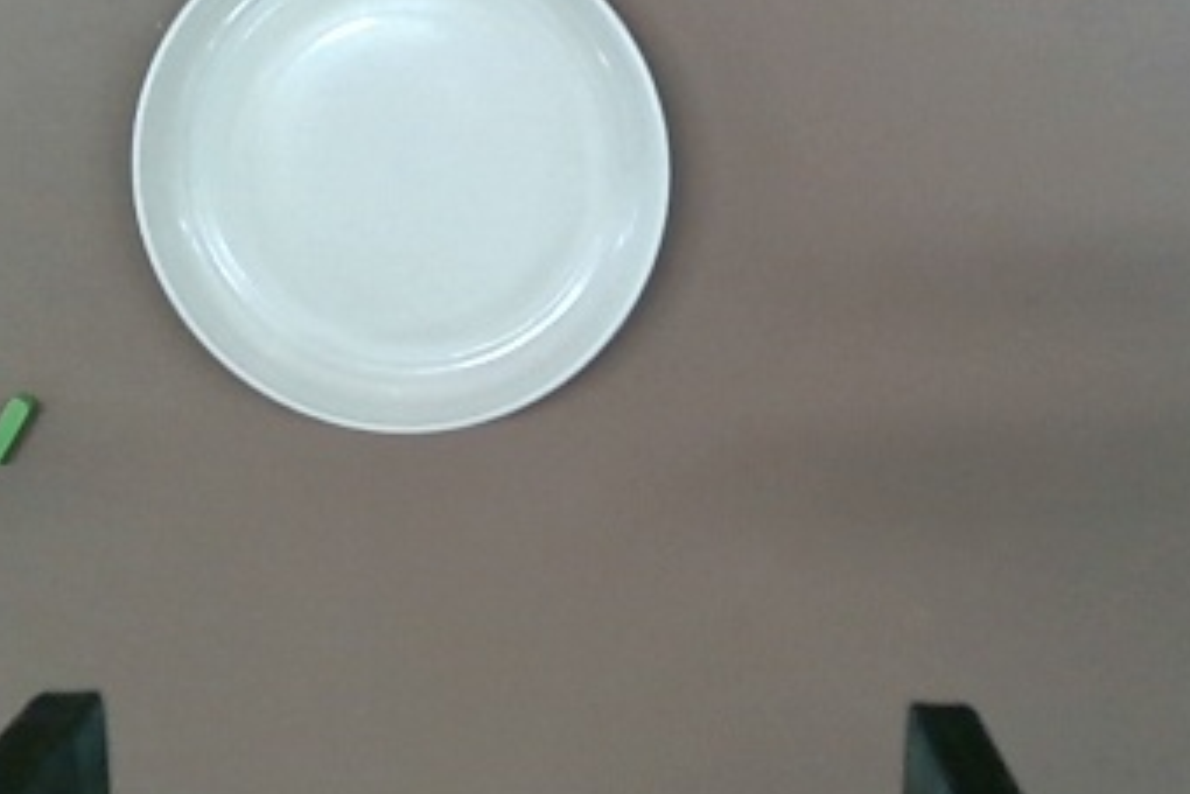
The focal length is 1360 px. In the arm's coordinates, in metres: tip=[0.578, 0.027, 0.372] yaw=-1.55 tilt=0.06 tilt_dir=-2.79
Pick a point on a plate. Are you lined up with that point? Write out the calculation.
Plate: pixel (400, 138)
Going straight down, the gripper lands at: (552, 234)
Gap right in the picture ≈ -0.057 m
Gap up in the picture ≈ 0.039 m
Picture right, in the arm's axes = (cos(yaw), sin(yaw)) = (cos(-1.55), sin(-1.55)) = (0.021, -1.000)
Picture up, in the arm's axes = (-sin(yaw), cos(yaw)) = (1.000, 0.021)
Move = gap right × picture right + gap up × picture up = -0.057 × (0.021, -1.000) + 0.039 × (1.000, 0.021) = (0.038, 0.058) m
Target = tip + move = (0.578, 0.027) + (0.038, 0.058) = (0.616, 0.085) m
Distance to move = √(0.038² + 0.058²) = 0.069 m
Lined up (within 0.02 m)? 0.069 ≥ 0.02, so no
